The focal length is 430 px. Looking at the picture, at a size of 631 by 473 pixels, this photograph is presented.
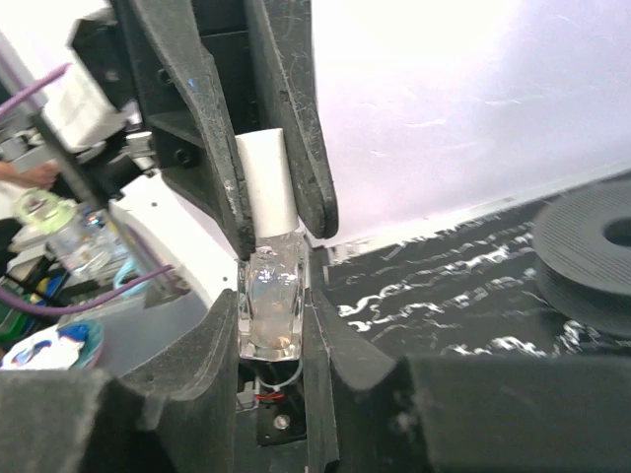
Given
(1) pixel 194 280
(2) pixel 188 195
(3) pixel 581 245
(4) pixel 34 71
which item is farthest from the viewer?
(4) pixel 34 71

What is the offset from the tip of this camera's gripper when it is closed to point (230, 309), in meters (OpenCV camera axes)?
(-0.004, 0.002, -0.029)

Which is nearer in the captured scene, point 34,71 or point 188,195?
point 188,195

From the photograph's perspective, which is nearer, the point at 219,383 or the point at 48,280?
the point at 219,383

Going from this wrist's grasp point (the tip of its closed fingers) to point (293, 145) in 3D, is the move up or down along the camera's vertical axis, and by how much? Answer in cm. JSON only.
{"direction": "up", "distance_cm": 4.5}

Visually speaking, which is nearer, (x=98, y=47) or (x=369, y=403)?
(x=369, y=403)

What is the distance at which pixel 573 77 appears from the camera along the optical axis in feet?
2.30

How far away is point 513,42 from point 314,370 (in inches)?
28.24

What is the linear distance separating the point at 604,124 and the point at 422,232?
352 millimetres

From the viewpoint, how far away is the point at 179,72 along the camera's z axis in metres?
0.12

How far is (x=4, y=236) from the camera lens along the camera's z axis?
1.36m

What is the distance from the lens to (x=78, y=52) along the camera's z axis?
268mm

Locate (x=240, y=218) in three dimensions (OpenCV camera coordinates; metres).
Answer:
(-0.021, -0.005, 0.117)

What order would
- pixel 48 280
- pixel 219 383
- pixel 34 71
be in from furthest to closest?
pixel 48 280
pixel 34 71
pixel 219 383

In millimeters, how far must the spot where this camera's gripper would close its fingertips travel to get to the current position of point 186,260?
347

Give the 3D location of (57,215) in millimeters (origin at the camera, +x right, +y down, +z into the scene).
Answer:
(-577, -48, 909)

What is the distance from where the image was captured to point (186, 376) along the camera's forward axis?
73 millimetres

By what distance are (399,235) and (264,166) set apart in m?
0.65

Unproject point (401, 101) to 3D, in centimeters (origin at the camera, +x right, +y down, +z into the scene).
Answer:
(13.8, -22.0, 70.8)

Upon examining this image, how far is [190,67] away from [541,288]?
55.5cm

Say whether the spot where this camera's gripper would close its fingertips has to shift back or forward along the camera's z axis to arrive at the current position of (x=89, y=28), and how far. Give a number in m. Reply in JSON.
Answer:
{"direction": "forward", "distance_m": 0.099}

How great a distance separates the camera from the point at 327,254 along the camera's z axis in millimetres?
781

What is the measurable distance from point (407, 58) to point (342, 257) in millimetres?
336

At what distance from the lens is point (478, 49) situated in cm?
66.8

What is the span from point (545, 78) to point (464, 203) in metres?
0.24

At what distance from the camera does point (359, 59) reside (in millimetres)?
665

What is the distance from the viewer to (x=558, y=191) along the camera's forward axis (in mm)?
705
